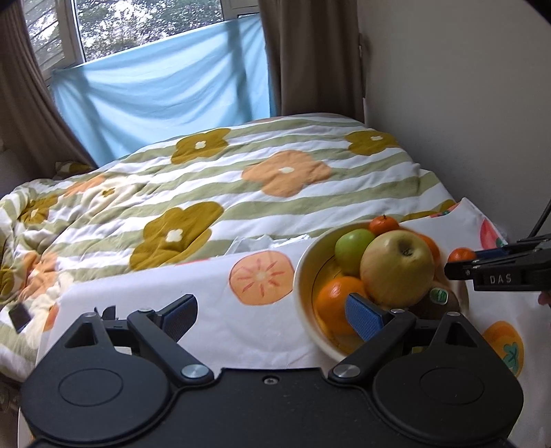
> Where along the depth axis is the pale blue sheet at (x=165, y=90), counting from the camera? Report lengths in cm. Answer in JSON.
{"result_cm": 120.8}
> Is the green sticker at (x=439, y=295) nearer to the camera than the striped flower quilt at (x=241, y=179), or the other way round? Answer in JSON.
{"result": "green sticker"}
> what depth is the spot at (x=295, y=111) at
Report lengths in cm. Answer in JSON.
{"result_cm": 132.4}
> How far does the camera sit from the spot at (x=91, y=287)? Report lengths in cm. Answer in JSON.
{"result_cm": 33.2}
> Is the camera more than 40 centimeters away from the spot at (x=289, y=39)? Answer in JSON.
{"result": true}
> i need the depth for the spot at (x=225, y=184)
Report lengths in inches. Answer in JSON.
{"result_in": 32.1}
